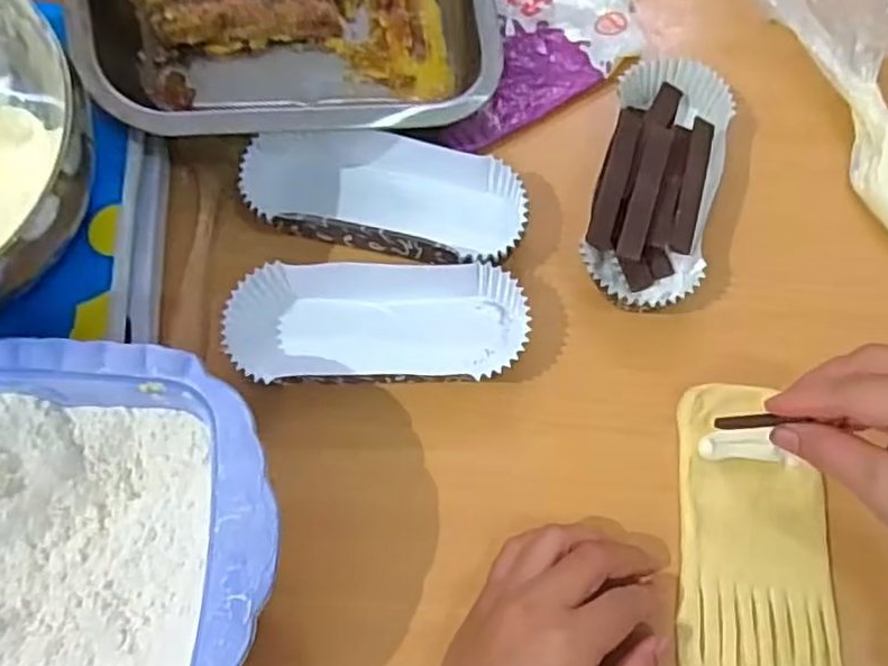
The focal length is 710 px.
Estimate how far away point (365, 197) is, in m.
0.369
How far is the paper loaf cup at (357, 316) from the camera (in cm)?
36.7
